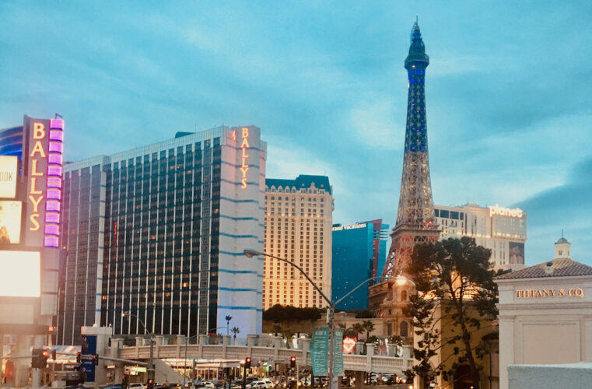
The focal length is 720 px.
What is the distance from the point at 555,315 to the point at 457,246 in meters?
20.1

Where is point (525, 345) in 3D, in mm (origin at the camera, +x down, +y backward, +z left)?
(10069, -48156, -15351)

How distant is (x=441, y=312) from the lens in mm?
62875

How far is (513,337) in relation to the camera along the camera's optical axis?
48.7m

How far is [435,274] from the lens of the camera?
6825cm

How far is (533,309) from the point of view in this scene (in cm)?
4838

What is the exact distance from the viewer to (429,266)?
6631 cm

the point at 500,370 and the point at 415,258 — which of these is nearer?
the point at 500,370

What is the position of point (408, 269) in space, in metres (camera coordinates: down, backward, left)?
(6.95, -66.69, -10.45)

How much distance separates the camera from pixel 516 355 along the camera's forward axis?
4819 centimetres

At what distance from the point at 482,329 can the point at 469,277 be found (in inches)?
189

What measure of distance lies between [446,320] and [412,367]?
563 cm

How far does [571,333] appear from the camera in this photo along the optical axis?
152 feet

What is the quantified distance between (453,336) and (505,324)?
48.3 ft

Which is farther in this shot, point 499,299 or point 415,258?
point 415,258

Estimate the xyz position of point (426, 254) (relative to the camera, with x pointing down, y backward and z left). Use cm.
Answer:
(551, -6662, -1209)

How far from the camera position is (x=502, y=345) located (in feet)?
162

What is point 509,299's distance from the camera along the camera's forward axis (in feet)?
163

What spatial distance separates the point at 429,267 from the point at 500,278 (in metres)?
16.8

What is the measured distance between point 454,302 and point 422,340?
437 centimetres

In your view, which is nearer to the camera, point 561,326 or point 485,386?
point 561,326
